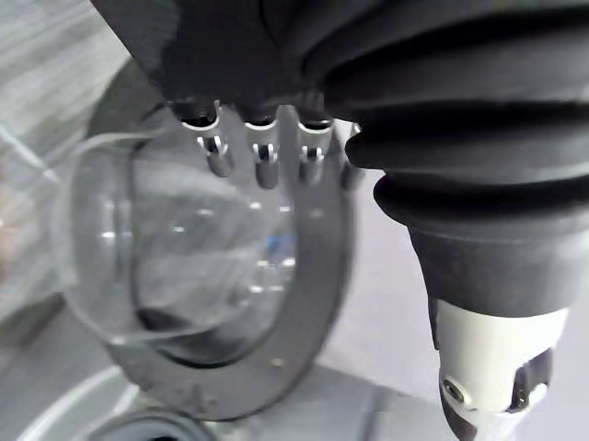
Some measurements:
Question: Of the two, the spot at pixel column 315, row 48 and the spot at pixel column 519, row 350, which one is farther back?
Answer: spot at pixel column 519, row 350

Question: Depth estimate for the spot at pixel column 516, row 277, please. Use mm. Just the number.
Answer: 70

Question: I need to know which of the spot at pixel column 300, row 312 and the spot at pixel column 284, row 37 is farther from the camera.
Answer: spot at pixel column 300, row 312

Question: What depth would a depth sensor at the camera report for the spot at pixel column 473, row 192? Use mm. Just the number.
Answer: 57

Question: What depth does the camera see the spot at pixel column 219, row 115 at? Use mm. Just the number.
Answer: 123

